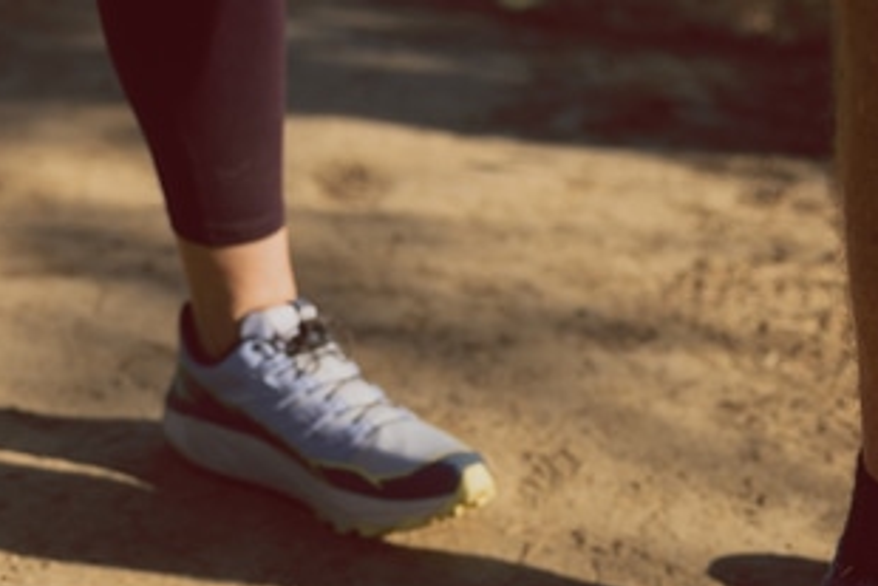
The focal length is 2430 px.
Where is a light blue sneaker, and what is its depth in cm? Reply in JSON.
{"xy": [318, 428], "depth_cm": 154.1}
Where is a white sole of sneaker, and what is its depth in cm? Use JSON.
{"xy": [312, 491], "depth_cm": 155.1}
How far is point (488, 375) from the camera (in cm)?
178.3
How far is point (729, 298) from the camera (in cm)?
193.8
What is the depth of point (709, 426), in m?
1.715
